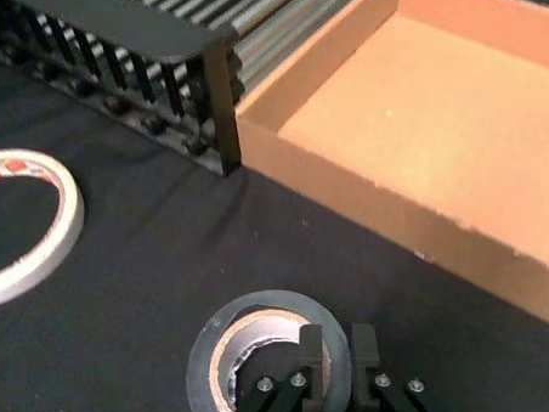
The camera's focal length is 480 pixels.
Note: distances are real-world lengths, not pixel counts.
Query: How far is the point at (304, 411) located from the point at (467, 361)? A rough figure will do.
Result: ~4 inches
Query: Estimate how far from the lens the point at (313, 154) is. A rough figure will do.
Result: ~9 inches
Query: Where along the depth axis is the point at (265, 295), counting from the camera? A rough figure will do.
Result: ~8 inches
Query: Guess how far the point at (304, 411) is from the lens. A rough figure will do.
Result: ~6 inches
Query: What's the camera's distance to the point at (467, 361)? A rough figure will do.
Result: ~8 inches
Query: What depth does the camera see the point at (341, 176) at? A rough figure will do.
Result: ~9 inches
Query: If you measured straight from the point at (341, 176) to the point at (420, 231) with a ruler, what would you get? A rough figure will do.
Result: ~2 inches
